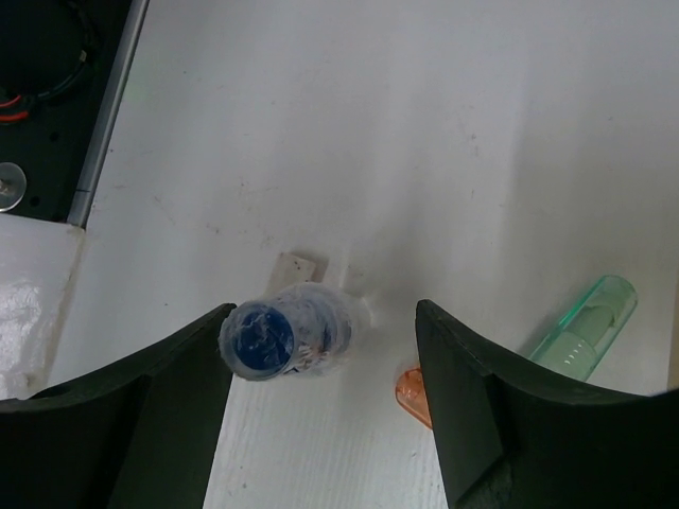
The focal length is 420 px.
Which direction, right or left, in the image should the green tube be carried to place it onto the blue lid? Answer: Left.
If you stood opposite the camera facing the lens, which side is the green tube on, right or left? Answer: Left.
